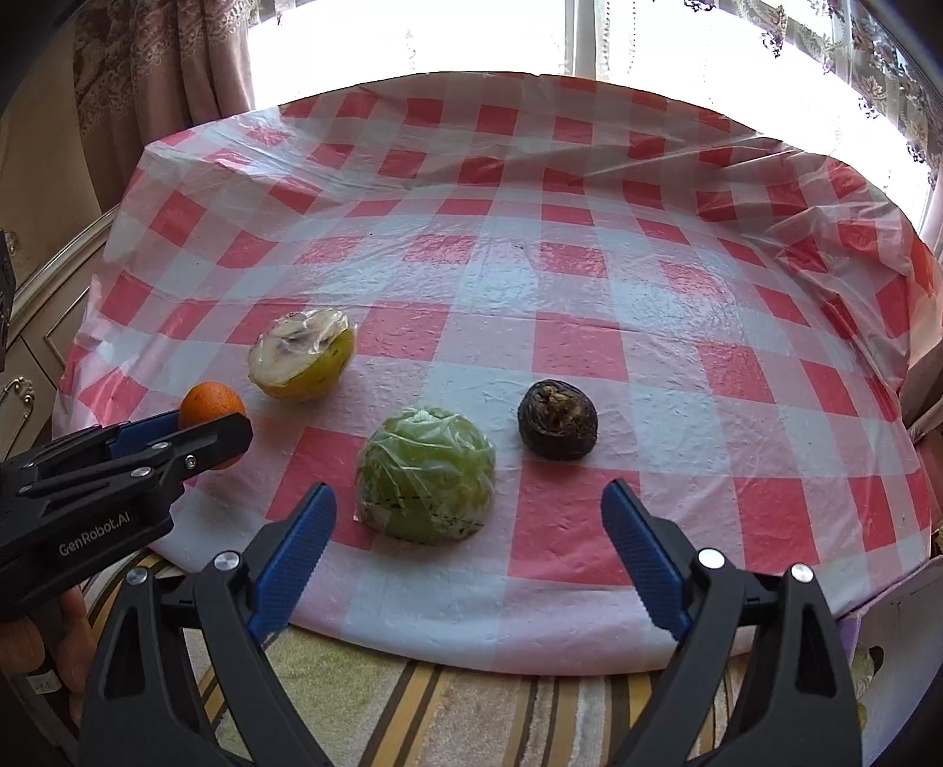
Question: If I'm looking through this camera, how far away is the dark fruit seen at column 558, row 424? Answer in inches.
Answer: 6.1 inches

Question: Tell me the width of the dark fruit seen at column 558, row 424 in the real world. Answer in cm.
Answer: 3.6 centimetres

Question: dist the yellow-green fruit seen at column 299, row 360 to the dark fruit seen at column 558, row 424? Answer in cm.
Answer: 12.6 centimetres

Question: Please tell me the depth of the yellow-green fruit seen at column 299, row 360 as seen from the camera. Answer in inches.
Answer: 6.5 inches

